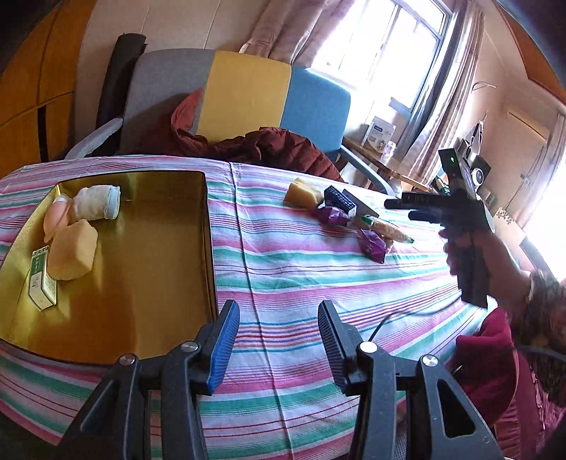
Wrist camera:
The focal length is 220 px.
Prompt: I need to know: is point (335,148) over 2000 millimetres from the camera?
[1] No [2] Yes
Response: [1] No

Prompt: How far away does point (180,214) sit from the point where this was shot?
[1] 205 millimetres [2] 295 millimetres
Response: [2] 295 millimetres

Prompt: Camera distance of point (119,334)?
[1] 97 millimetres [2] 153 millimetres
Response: [2] 153 millimetres

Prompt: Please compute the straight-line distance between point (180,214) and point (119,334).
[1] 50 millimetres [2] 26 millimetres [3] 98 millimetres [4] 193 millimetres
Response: [4] 193 millimetres

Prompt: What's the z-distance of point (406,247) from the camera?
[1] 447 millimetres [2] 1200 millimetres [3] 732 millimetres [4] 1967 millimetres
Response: [1] 447 millimetres

